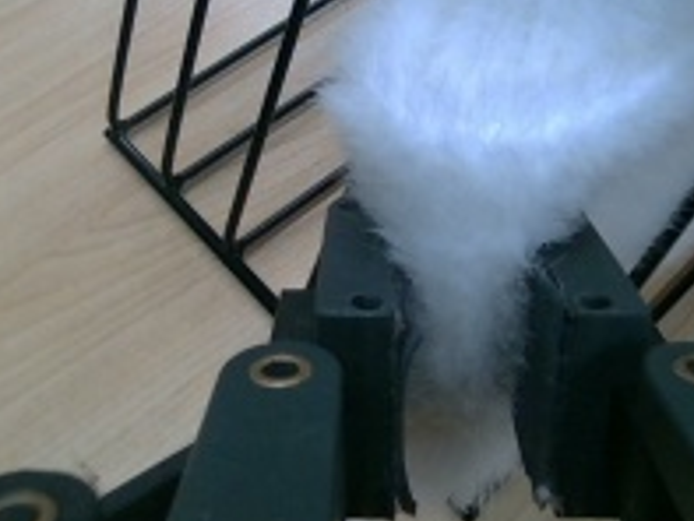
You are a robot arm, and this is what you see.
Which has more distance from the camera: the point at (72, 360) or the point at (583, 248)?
the point at (72, 360)
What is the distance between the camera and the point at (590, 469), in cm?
8.2 centimetres
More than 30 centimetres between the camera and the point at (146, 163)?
nope
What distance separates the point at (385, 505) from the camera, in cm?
8.2 centimetres
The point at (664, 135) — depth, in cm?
9.3 centimetres
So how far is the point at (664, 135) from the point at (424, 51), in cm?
3.2 centimetres
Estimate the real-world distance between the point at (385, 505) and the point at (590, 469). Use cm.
2.2 centimetres
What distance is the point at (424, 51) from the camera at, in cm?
9.2 centimetres
